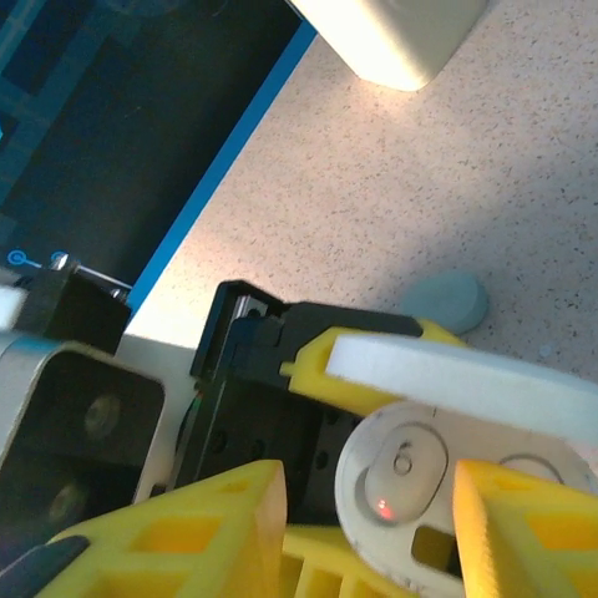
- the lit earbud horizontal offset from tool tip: 0.007 m right
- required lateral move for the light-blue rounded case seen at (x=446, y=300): right
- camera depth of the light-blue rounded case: 0.324 m
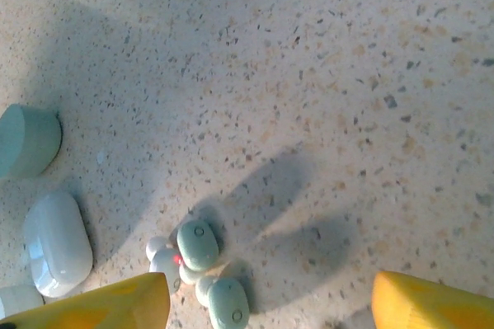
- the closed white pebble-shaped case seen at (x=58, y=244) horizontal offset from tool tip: 0.119 m left
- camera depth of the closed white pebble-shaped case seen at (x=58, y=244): 0.181 m
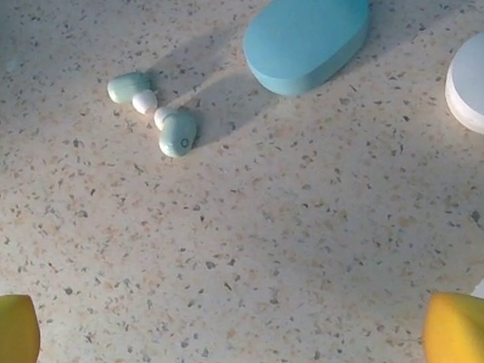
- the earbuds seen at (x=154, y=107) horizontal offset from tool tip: 0.036 m left
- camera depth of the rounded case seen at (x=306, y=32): 0.205 m
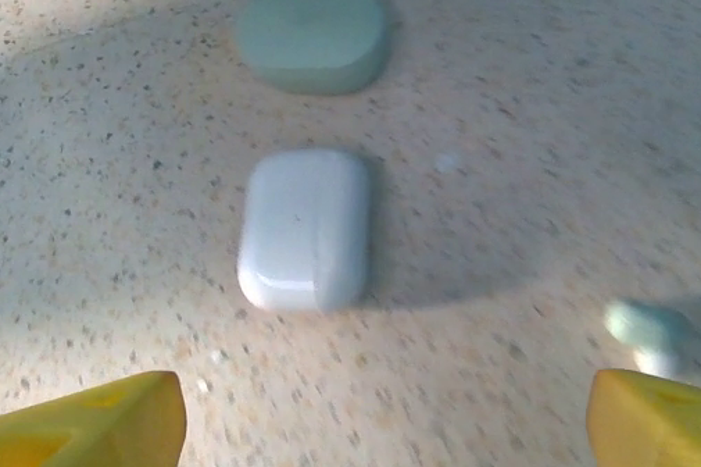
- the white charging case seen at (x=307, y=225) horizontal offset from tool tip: 0.025 m left
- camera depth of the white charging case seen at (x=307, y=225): 0.184 m
